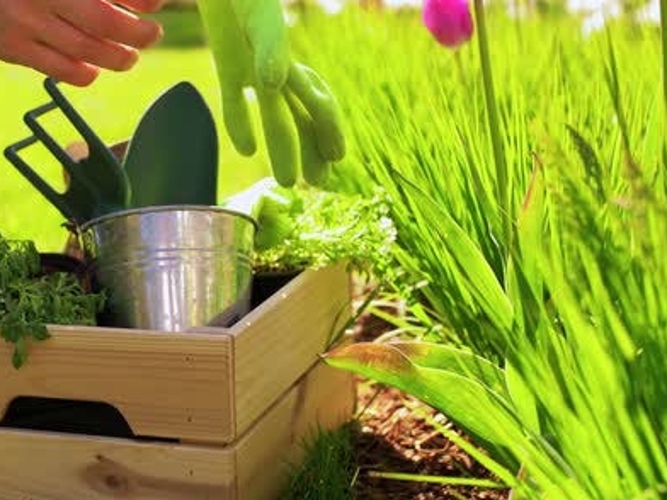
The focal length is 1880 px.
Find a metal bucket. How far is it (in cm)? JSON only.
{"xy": [172, 266], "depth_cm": 136.9}
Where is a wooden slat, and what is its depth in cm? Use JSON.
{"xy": [79, 480], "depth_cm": 136.9}
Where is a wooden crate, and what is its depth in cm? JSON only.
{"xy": [160, 395], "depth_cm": 132.4}
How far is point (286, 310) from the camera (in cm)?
140.8
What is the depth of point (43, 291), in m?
1.370
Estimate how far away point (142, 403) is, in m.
1.331
